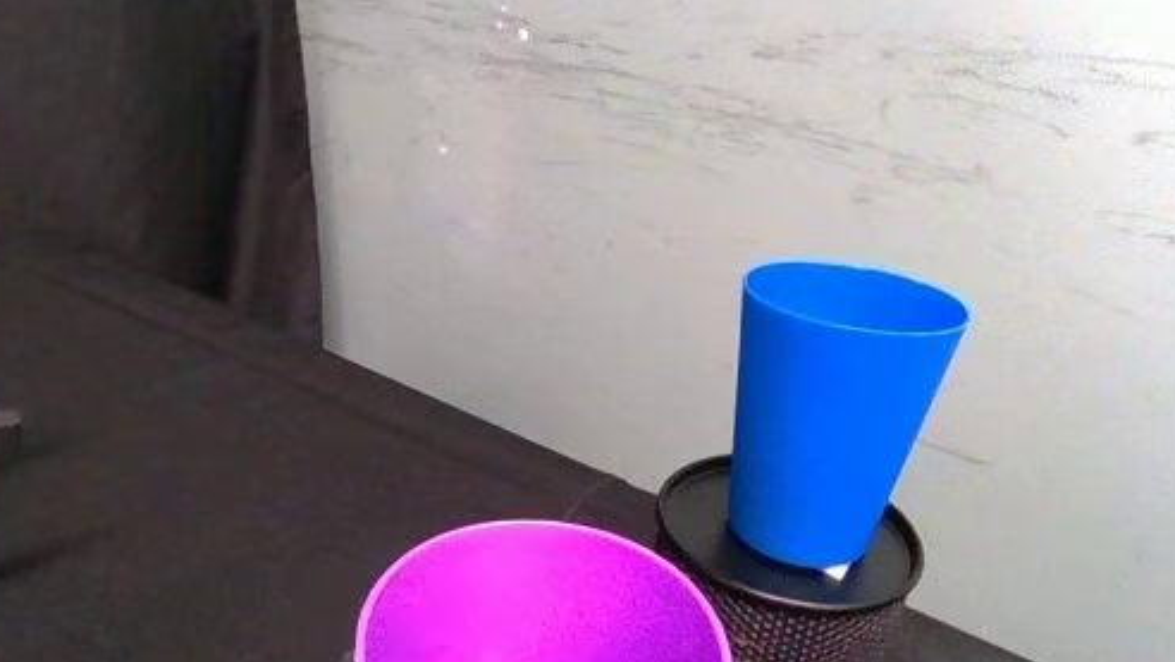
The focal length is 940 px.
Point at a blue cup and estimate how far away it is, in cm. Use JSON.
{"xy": [849, 347], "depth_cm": 24.7}
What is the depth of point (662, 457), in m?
0.821
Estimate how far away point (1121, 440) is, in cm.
57.6
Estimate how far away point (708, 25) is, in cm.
67.3
